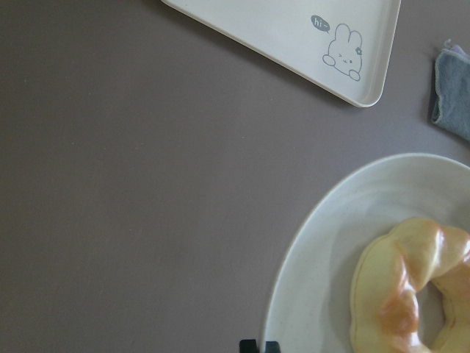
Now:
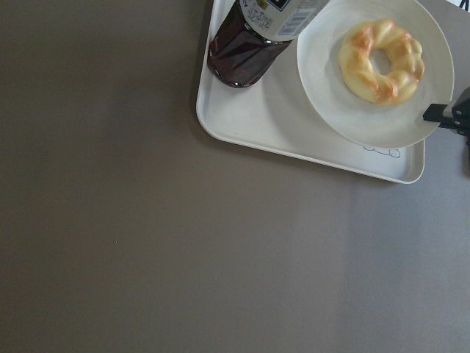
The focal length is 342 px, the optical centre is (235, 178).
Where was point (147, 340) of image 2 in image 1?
[44, 195]
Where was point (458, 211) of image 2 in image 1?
[409, 151]
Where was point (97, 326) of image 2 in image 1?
out of view
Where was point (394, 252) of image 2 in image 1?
[336, 174]
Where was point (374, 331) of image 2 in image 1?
hidden
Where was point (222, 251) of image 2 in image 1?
[148, 124]
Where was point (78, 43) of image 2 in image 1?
out of view
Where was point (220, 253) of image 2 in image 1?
[146, 125]
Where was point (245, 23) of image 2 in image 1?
out of view
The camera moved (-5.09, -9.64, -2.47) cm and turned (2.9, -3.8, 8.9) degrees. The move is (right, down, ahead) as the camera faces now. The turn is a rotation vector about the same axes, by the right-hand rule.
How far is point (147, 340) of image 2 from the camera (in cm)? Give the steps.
Match in image 1: (44, 195)
Lens distortion: small
With the camera's turn undone = (44, 195) rotated by (-2.9, 3.8, -8.9) degrees = (78, 238)
Parallax in y = 238 - 340 = -102 px
Pixels from centre = 238 - 178 = 60 px
Depth = (focal length × move down - pixels from centre × move ahead) / parallax = (342 × (-9.64) - 60 × (-2.47)) / (-102) = (-3296.88 - (-148.2)) / (-102) = -3148.68 / (-102) = 30.9 cm
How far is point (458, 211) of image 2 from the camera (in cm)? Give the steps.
Match in image 1: (409, 151)
Lens distortion: small
With the camera's turn undone = (409, 151) rotated by (-2.9, 3.8, -8.9) degrees = (432, 138)
Parallax in y = 138 - 211 = -73 px
Pixels from centre = 138 - 178 = -40 px
Depth = (focal length × move down - pixels from centre × move ahead) / parallax = (342 × (-9.64) - (-40) × (-2.47)) / (-73) = (-3296.88 - 98.8) / (-73) = -3395.68 / (-73) = 46.5 cm
